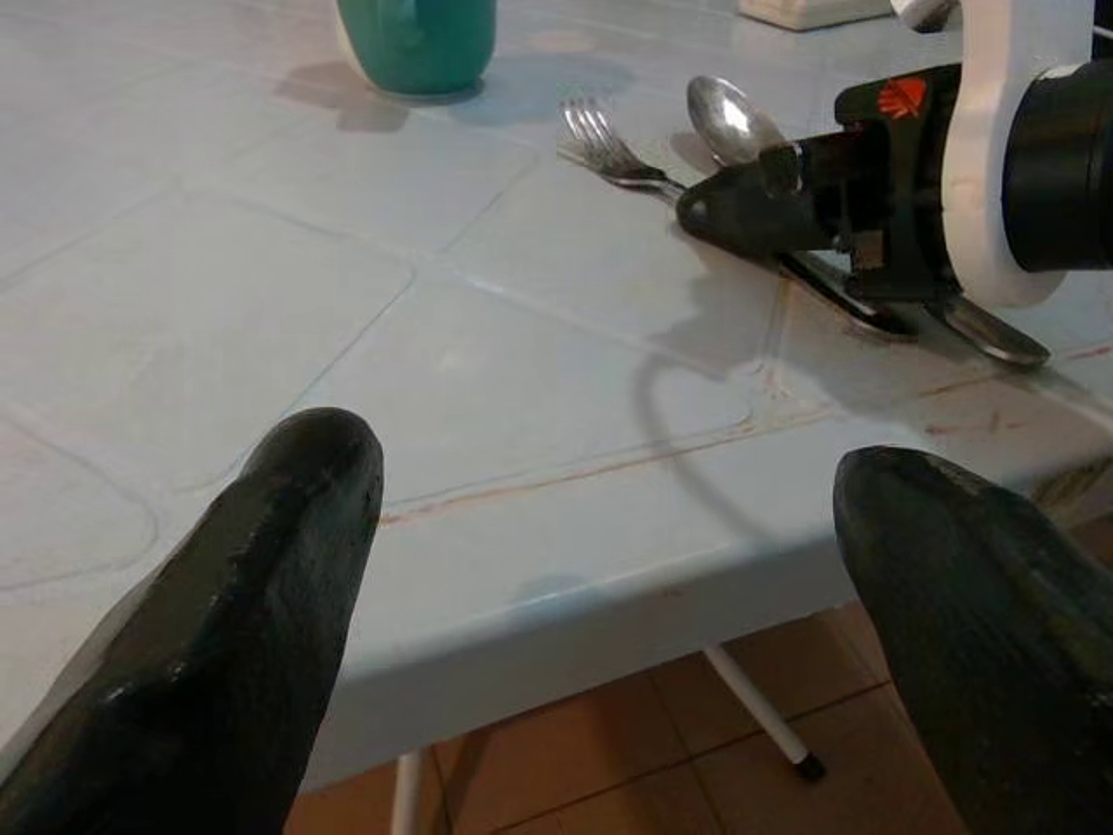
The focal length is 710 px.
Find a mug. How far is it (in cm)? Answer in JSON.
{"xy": [414, 47], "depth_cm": 31.7}
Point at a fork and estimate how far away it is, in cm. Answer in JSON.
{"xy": [609, 155], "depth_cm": 29.5}
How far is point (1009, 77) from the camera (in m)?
0.152
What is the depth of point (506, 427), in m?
0.171
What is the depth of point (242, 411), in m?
0.171
